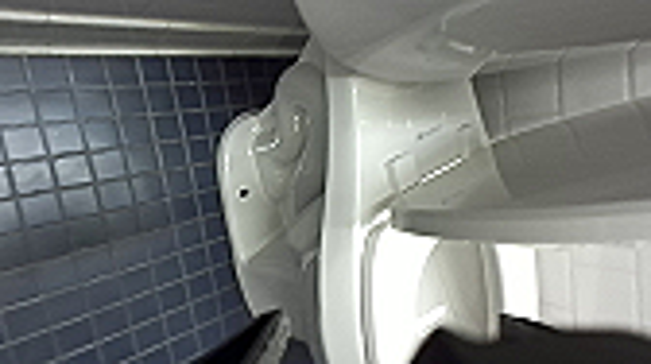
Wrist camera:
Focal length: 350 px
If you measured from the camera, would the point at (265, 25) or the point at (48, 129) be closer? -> the point at (48, 129)
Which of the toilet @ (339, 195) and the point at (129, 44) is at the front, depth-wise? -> the toilet @ (339, 195)
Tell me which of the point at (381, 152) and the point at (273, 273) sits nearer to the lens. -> the point at (381, 152)
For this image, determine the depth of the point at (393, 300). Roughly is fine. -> 38 centimetres
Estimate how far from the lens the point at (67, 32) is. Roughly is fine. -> 52 centimetres
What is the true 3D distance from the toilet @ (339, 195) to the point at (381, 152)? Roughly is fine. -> 7 centimetres
